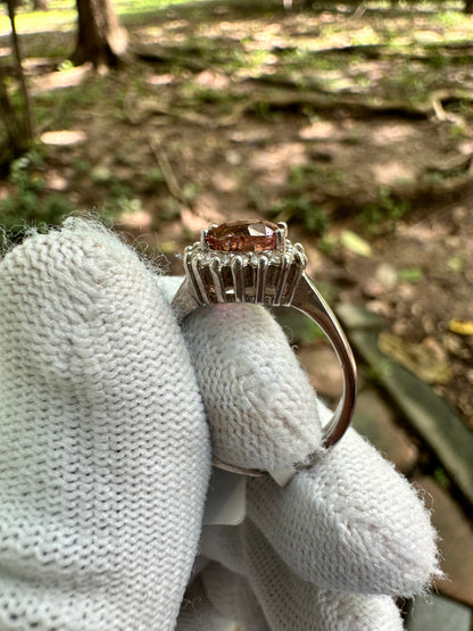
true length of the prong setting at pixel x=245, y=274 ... 12 mm.
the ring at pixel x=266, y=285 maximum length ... 25 mm.
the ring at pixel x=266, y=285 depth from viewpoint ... 88 mm.
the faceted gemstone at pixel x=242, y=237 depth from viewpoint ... 89 mm.
